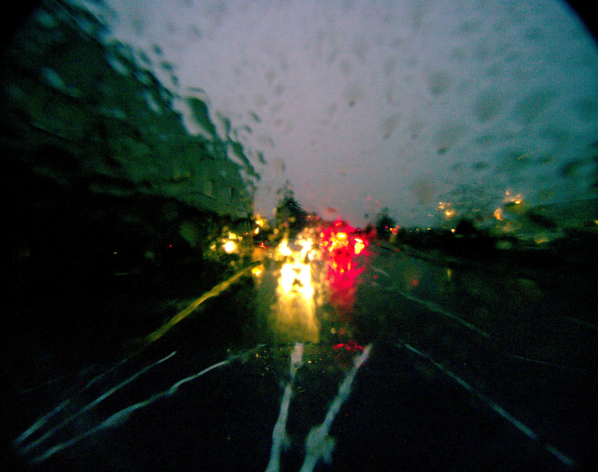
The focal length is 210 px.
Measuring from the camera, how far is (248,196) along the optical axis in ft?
76.4

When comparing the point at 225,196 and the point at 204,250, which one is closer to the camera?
the point at 204,250

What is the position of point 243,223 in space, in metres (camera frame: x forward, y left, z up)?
(21.02, 5.63, 1.45)

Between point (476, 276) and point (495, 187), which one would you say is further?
point (495, 187)

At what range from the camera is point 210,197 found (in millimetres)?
14986

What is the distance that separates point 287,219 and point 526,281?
4077cm

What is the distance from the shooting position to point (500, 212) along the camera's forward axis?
72.5 feet

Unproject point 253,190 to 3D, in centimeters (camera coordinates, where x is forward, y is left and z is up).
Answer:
(2546, 564, 574)

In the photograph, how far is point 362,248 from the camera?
168 feet

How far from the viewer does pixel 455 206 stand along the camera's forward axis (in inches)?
948

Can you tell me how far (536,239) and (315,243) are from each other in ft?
125

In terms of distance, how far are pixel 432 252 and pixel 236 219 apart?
55.4 ft

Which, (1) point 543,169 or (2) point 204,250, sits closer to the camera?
(1) point 543,169

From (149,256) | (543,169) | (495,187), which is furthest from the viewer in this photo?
(495,187)

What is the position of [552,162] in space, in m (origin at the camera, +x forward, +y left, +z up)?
(6.67, -8.03, 2.42)

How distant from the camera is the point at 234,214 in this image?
19123 millimetres

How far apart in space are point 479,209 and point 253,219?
82.9ft

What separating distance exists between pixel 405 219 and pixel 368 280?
122 ft

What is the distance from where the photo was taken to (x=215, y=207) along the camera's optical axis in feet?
50.7

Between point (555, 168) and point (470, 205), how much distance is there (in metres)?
19.5

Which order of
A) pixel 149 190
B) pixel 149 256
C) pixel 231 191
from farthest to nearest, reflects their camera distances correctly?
pixel 231 191 → pixel 149 190 → pixel 149 256

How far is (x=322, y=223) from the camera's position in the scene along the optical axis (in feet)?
248

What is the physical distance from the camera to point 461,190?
79.9 feet
